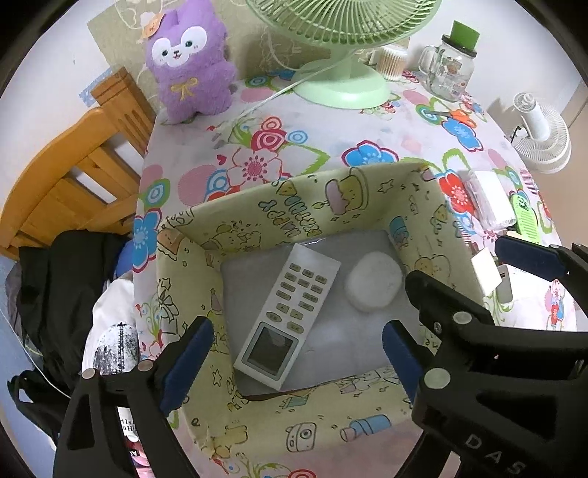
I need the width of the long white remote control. 1.7 inches
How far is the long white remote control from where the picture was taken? 6.8 inches
